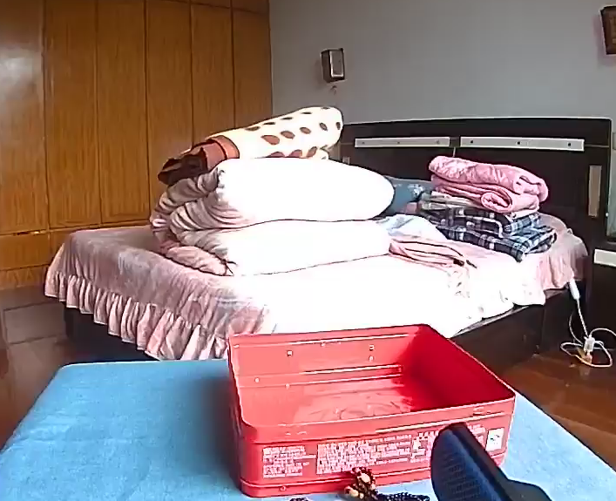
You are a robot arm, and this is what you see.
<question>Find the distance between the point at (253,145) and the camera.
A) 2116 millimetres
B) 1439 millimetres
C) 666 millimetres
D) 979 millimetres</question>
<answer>B)</answer>
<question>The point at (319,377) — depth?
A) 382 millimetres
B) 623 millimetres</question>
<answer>B)</answer>
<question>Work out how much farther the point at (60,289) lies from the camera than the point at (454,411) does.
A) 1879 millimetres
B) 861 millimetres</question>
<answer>A)</answer>
